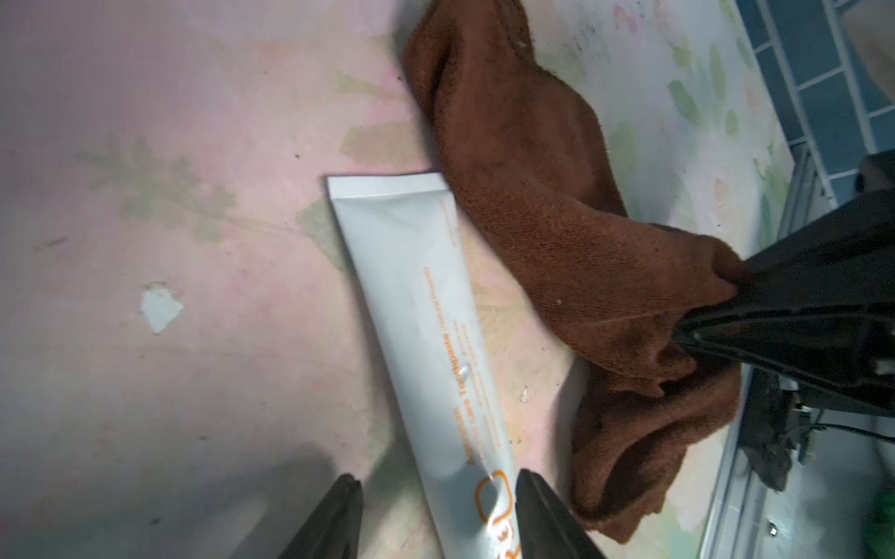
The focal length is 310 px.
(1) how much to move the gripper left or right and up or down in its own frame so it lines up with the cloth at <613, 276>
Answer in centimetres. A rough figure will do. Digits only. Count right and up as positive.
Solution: (7, 4)
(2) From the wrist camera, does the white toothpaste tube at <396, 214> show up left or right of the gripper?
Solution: left
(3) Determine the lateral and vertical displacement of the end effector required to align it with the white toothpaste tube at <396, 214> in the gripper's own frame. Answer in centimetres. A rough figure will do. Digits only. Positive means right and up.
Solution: (-2, 6)
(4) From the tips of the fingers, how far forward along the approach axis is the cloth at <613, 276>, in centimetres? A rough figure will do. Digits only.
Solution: 5
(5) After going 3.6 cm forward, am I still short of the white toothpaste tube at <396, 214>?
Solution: yes
